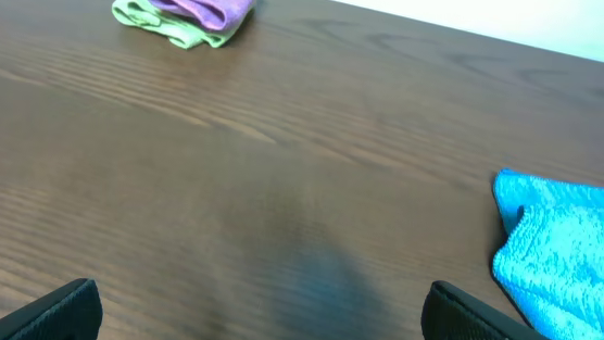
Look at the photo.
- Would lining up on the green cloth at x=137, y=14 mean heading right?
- No.
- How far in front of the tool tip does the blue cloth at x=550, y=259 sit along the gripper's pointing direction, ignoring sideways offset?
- ~5.0in.
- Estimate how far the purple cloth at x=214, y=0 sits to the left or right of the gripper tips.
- Left 1.8in.
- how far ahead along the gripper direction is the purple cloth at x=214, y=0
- ~13.6in.
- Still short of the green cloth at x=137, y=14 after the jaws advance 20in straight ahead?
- No.
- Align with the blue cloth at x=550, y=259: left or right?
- Right.
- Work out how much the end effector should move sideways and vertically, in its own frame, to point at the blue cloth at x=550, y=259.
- Right 8.2in; down 3.6in.
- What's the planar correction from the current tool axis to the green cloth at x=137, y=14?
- Left 5.4in; up 2.4in.
